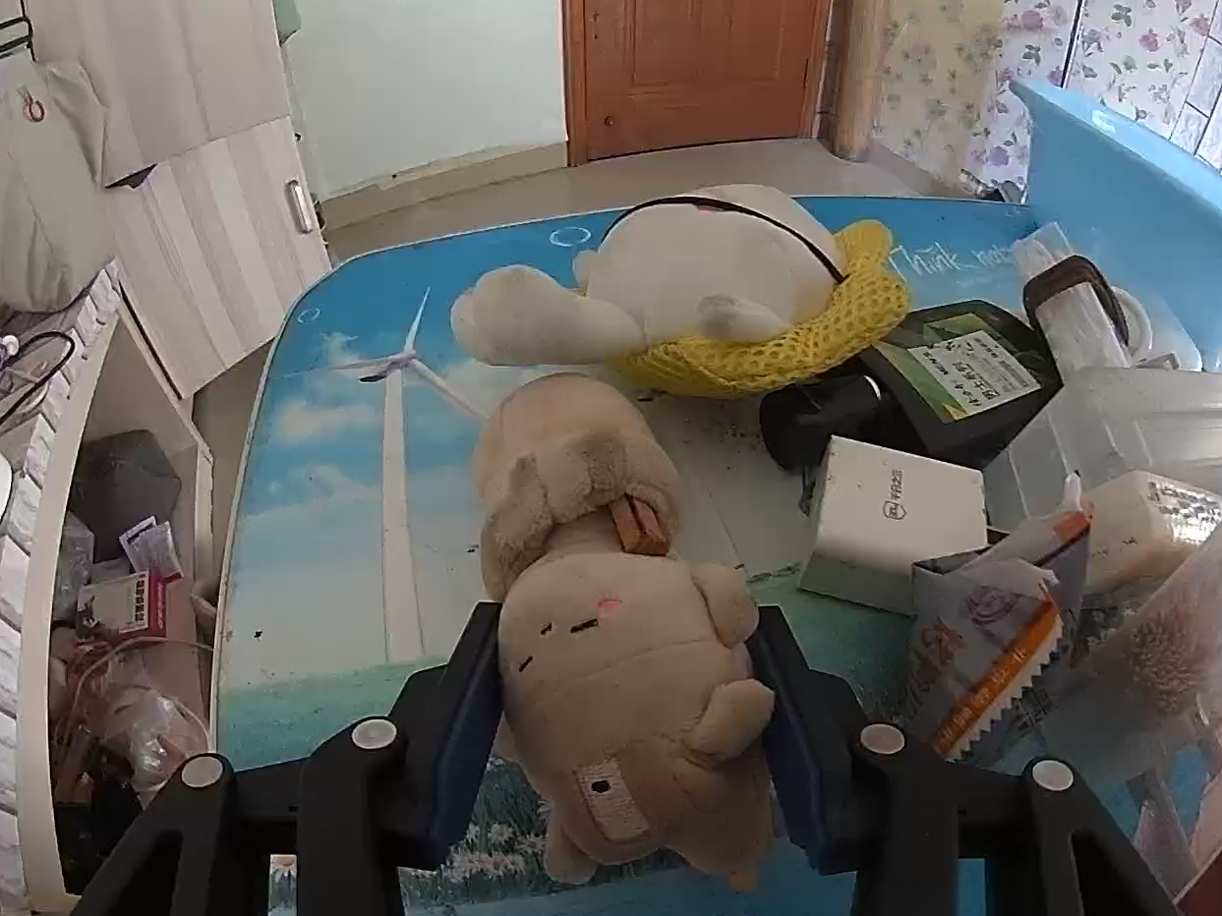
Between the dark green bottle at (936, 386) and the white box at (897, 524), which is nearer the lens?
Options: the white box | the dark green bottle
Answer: the white box
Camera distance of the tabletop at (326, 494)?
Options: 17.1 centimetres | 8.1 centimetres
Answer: 17.1 centimetres
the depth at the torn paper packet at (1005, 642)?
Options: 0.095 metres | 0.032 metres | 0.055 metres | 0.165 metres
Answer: 0.095 metres
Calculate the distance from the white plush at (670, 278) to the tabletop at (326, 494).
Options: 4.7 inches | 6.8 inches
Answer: 4.7 inches
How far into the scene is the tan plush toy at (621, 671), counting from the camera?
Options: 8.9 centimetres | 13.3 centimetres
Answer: 8.9 centimetres
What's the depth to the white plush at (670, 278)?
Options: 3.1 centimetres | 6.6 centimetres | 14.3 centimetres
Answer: 14.3 centimetres
